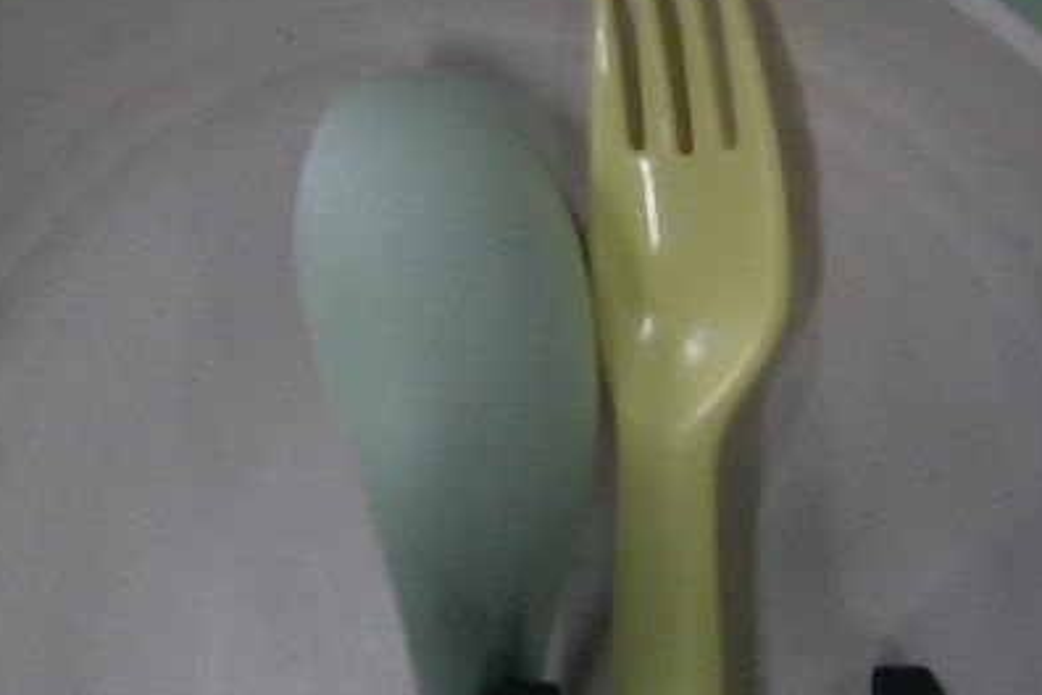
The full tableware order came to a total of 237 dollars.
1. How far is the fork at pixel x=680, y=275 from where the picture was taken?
5.8 inches
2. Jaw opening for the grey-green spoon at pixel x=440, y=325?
1.2 inches
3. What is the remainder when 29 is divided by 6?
The remainder is 5.
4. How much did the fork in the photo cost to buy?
Can't tell from the photo.
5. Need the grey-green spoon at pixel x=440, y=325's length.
2.9 inches
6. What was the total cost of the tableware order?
237 dollars
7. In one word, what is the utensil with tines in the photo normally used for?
Eating
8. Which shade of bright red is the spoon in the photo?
It's not red; it's pale green.
